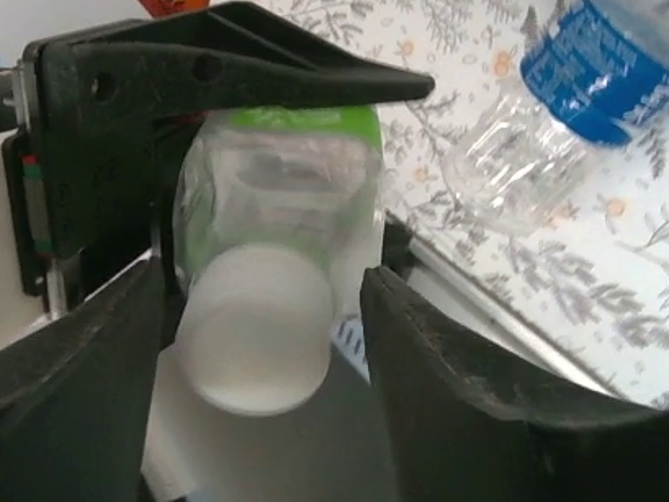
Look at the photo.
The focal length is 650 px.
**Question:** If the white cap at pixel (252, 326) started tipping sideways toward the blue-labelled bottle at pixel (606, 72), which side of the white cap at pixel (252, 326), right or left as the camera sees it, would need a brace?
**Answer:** right

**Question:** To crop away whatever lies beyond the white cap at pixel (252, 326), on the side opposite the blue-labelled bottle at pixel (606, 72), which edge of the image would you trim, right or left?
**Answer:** left

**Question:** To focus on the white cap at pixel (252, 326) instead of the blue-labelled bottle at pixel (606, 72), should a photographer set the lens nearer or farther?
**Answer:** nearer

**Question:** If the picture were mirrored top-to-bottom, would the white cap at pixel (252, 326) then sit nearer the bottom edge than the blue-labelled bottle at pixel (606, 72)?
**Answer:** no

